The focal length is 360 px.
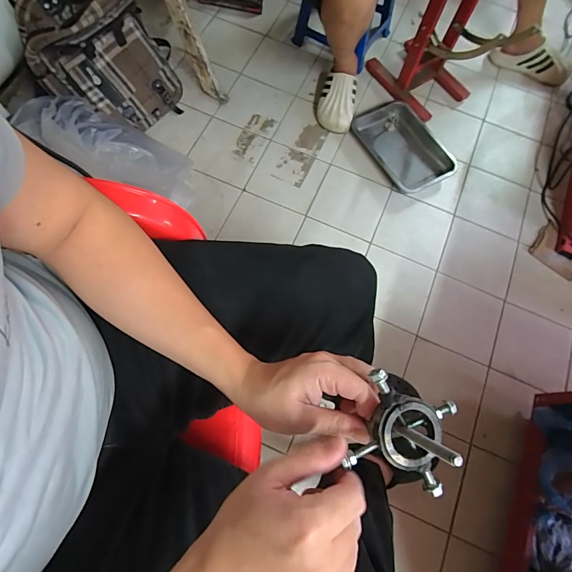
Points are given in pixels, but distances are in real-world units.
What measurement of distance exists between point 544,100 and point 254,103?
3.067 ft

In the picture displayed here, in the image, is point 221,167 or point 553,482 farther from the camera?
point 221,167

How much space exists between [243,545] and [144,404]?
0.198m

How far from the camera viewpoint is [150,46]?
0.981 metres

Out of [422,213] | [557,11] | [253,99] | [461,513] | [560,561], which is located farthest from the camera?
[557,11]

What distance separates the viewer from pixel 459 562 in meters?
0.761

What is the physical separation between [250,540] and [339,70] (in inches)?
44.99

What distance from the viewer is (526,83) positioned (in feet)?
3.907

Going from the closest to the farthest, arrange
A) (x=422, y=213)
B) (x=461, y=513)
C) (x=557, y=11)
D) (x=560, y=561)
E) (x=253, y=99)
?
(x=560, y=561), (x=461, y=513), (x=422, y=213), (x=253, y=99), (x=557, y=11)

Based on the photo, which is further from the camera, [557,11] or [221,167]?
[557,11]

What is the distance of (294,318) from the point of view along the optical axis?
40.1 cm

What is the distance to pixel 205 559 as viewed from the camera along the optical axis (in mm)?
223

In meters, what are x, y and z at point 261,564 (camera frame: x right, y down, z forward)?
(-0.014, 0.160, 0.209)

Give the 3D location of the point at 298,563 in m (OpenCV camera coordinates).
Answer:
(0.007, 0.154, 0.202)

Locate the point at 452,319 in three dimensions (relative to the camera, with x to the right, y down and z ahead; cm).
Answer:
(43.5, 8.7, 95.4)

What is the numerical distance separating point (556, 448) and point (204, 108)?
1231mm

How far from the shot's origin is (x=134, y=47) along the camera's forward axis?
3.115 ft

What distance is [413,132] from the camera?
1.130 m

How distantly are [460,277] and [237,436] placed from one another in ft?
2.531

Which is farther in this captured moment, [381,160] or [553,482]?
[381,160]

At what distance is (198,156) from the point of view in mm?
1049

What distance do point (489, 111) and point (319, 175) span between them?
0.599 m

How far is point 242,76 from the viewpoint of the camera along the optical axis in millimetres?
1158
